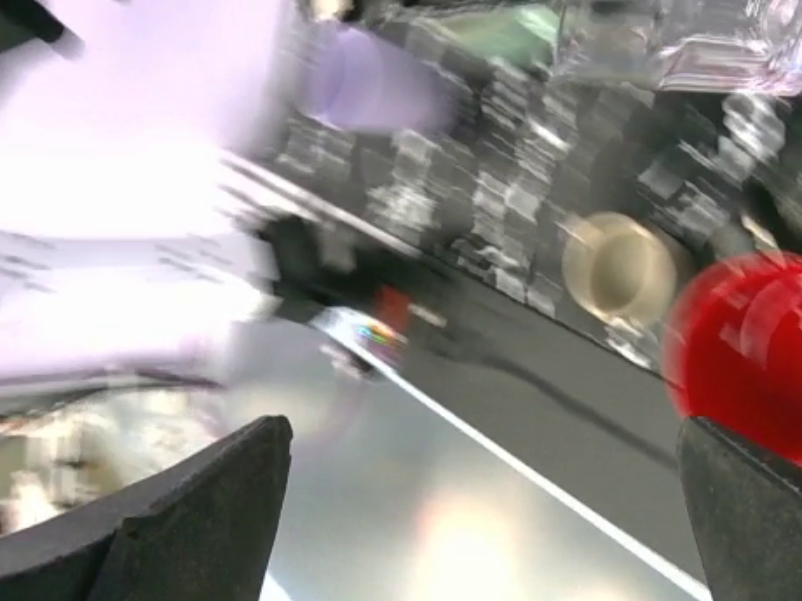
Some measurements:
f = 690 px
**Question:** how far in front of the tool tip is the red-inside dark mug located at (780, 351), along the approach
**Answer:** approx. 16.8 cm

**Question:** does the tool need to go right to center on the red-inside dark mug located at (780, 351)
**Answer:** yes

